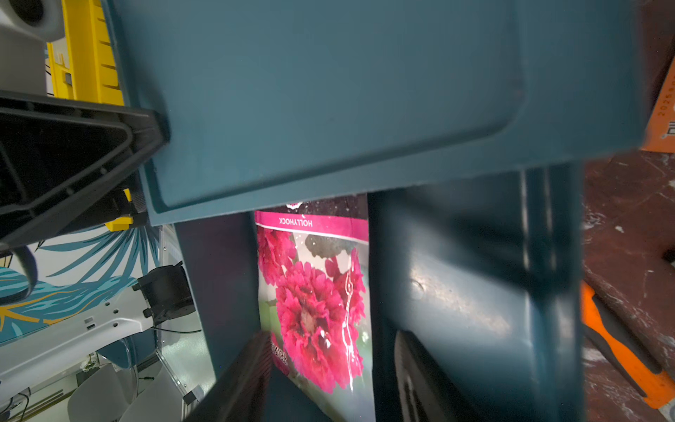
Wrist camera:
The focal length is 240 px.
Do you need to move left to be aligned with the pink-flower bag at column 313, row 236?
Yes
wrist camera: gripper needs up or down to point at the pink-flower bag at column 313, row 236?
The answer is up.
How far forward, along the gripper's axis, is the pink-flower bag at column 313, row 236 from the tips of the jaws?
54mm ahead.
